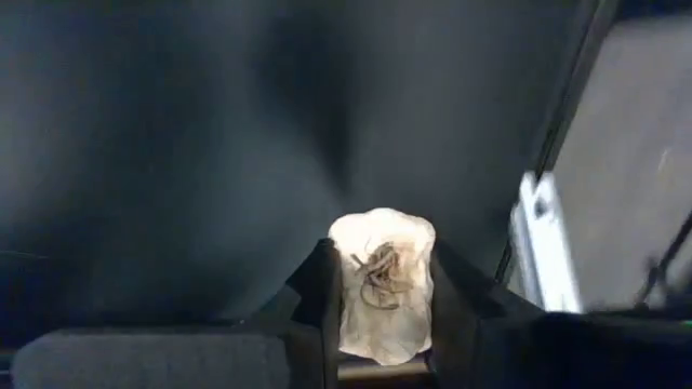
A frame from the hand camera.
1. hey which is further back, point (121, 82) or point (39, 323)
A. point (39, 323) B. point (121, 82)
A
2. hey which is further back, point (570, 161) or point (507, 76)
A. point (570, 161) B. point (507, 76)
A
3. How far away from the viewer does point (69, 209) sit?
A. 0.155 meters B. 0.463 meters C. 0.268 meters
A
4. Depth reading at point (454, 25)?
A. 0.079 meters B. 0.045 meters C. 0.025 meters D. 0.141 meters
D
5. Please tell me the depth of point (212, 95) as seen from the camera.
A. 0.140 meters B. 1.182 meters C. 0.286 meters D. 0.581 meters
A
